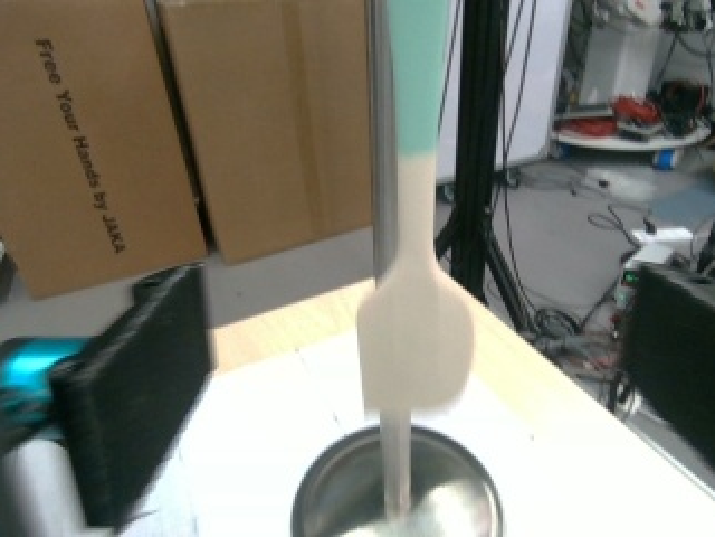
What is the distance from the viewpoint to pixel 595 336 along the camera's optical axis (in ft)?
4.67

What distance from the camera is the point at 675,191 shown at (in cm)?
226.7

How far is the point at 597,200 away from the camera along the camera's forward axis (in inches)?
87.81

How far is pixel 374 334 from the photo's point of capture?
0.431 feet

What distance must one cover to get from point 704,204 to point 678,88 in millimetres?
1007

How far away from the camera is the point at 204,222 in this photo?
6.514 ft

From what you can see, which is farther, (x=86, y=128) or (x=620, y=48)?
(x=620, y=48)

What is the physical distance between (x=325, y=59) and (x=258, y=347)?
55.40 inches

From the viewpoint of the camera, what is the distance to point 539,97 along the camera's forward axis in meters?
2.31

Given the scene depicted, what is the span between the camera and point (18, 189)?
154.3 centimetres

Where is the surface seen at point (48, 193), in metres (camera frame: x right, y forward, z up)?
(-1.011, 1.585, 0.245)

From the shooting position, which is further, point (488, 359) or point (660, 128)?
point (660, 128)

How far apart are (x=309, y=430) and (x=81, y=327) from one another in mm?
1504

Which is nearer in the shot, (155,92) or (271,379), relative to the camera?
(271,379)

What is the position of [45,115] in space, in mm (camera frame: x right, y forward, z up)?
(-949, 1476, 466)

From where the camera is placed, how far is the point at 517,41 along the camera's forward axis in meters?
2.10

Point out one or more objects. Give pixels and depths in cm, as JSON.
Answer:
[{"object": "blade", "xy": [416, 336], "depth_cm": 13.1}]

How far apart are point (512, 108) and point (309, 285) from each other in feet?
4.26
